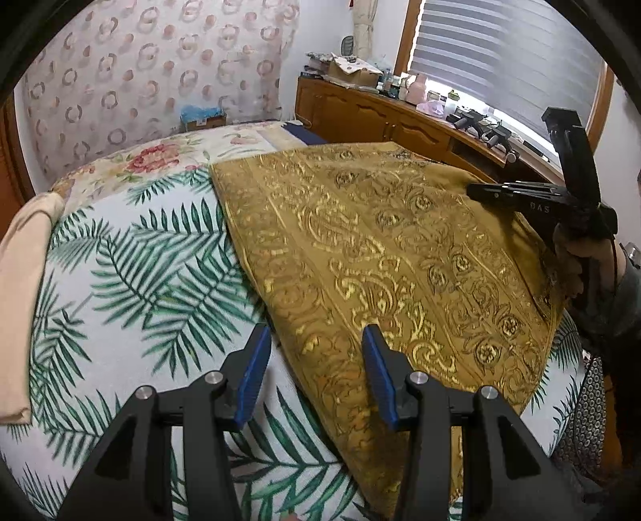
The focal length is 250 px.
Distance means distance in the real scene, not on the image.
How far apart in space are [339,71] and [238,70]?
0.776 metres

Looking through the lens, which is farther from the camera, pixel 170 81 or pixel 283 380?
pixel 170 81

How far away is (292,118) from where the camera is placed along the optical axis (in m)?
1.980

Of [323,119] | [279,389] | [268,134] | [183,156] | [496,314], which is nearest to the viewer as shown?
[279,389]

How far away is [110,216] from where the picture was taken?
8.16 inches

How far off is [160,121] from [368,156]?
1.869 metres

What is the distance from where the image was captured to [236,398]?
2.71 inches

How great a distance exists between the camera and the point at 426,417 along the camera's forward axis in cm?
5.7

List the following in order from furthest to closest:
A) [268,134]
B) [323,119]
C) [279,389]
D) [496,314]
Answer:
[323,119], [268,134], [496,314], [279,389]

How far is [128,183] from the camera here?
711 mm

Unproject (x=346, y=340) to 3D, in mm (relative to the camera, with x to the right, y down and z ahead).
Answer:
(16, 42, 134)

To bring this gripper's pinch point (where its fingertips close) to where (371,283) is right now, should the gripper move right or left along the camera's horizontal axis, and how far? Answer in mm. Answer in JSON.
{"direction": "right", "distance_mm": 37}

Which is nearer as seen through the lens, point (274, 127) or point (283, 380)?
point (283, 380)

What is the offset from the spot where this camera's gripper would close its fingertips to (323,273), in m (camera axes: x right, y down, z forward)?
(0.004, -0.030, 0.039)

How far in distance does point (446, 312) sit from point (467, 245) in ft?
0.281

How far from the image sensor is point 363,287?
0.544ft

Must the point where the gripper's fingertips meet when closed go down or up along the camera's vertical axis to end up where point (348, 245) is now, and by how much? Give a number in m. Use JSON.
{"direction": "up", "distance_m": 0.052}

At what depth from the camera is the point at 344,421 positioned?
10.5cm

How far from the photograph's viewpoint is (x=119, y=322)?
0.139 m

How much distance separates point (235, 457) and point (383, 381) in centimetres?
9.4

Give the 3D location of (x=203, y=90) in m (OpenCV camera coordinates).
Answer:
(-0.868, -1.333, 1.364)

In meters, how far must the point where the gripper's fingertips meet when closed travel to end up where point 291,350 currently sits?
0.021

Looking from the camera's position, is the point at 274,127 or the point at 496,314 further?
the point at 274,127

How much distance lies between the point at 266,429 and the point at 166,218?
213 millimetres

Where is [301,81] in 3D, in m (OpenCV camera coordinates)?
(-0.144, -1.604, 1.694)

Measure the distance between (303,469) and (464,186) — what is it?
0.322m

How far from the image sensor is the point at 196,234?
20.5cm
